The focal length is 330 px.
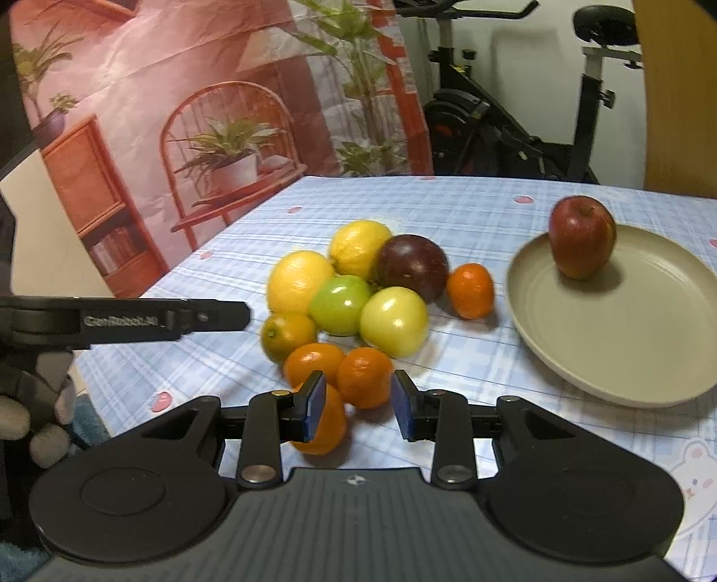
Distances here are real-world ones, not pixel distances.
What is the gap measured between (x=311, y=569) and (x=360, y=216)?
1.442 feet

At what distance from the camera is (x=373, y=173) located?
3.737ft

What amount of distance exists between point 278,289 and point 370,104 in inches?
39.32

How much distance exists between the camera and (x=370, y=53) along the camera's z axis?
0.927 m

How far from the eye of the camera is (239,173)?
36.10 inches

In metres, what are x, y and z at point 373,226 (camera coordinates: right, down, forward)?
(0.015, -0.061, 0.289)

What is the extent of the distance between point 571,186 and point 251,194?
869mm

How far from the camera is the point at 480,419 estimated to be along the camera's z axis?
8.5cm

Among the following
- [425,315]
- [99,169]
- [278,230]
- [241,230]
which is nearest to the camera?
[425,315]

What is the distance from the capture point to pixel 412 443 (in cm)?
17.6

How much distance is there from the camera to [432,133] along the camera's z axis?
4.097ft

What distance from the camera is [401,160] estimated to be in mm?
1166

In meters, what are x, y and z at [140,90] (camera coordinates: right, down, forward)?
(-0.595, -0.571, 0.655)

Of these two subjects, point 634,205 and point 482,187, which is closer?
point 634,205

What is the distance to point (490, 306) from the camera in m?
0.224

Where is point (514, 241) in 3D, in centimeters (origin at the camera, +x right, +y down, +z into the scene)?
(15.9, -5.5, 30.8)

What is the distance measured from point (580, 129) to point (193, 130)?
43.91 inches

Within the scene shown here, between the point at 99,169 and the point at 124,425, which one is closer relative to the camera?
the point at 124,425

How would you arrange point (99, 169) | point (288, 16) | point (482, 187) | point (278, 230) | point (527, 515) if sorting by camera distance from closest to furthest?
1. point (527, 515)
2. point (482, 187)
3. point (278, 230)
4. point (99, 169)
5. point (288, 16)

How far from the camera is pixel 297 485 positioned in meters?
0.054

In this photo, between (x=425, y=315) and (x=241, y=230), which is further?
(x=241, y=230)

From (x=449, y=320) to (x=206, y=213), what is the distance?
891mm

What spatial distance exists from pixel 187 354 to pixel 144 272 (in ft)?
2.491
